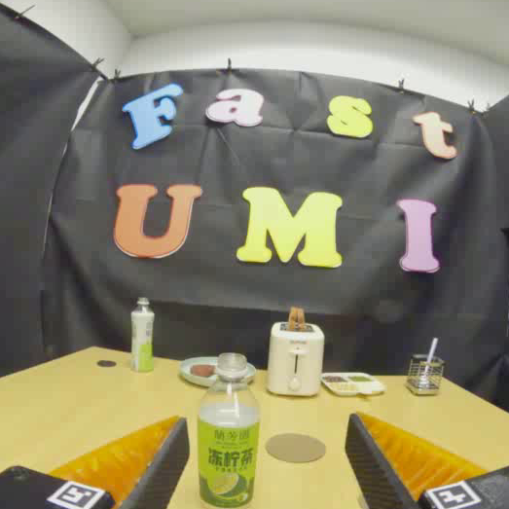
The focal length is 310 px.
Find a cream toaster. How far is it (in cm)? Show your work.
Location: (296, 359)
Opposite edges: (269, 357), (322, 360)
Span in the image = √((322 − 269)² + (360 − 357)²) = 53 px
True span ≈ 12.3 cm
Distance from the camera = focal length × true span / span in the image = 310 × 12.3 / 53 = 71.9 cm
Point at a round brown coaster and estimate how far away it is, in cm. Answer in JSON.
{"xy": [296, 449], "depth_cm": 43.6}
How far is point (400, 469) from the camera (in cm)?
9.1
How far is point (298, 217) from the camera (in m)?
1.017
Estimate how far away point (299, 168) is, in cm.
102.9
